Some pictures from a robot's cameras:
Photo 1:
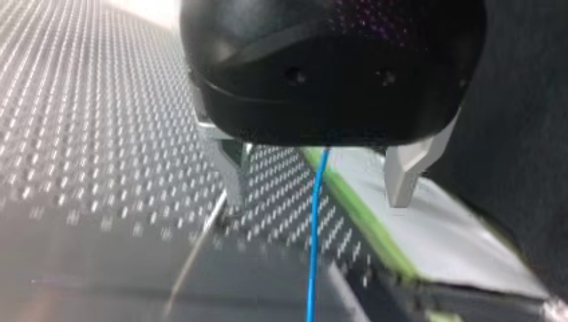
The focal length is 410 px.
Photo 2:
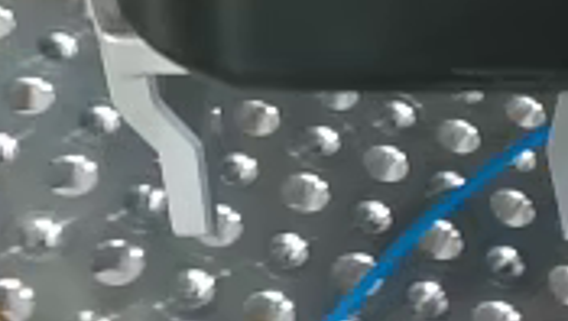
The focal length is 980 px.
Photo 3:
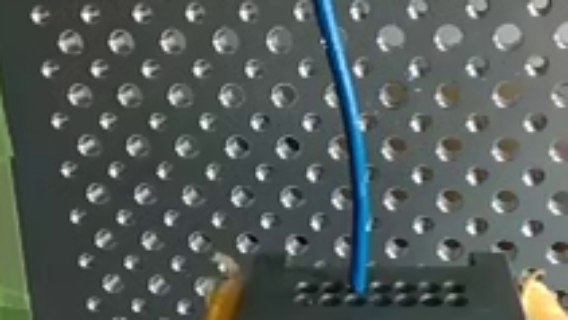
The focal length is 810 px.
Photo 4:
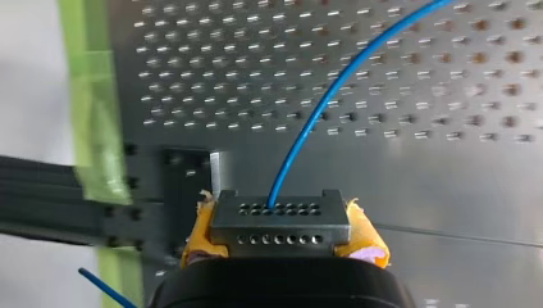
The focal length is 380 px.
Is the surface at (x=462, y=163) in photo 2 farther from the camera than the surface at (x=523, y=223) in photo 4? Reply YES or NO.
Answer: NO.
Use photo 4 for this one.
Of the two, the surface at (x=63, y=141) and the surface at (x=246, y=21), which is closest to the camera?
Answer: The surface at (x=246, y=21).
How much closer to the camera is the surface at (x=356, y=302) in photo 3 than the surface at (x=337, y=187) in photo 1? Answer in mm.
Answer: 427 mm.
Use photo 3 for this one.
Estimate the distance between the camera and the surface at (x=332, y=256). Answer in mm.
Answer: 314 mm.
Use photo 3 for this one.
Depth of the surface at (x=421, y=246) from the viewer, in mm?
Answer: 304 mm.
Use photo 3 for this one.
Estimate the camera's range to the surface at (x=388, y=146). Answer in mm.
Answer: 298 mm.
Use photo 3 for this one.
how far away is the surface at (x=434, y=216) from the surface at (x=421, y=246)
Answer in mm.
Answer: 14 mm.
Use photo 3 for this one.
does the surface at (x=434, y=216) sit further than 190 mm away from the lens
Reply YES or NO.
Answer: YES.
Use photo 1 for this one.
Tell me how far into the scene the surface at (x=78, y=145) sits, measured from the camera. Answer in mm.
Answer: 325 mm.
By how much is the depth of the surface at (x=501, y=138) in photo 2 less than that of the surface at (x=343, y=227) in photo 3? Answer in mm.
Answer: 96 mm.
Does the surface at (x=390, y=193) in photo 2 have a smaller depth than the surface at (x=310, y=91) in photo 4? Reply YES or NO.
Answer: YES.
